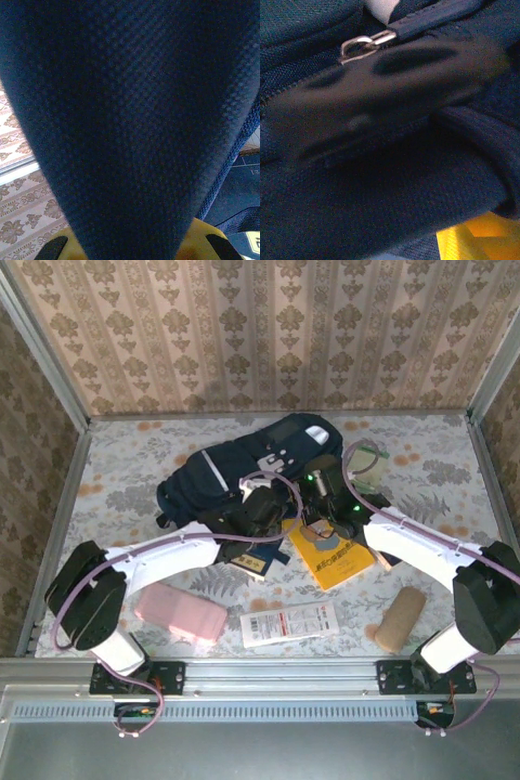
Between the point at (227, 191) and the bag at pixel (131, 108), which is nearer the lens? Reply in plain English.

The bag at pixel (131, 108), by the look of it.

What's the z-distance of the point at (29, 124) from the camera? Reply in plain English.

Depth: 48mm.

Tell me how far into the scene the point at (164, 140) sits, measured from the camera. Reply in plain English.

That's 53mm.

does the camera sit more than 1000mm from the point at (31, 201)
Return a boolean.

False

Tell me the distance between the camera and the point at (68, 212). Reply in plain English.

About 52mm.

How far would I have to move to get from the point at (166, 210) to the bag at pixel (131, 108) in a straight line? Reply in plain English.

I get 27mm.

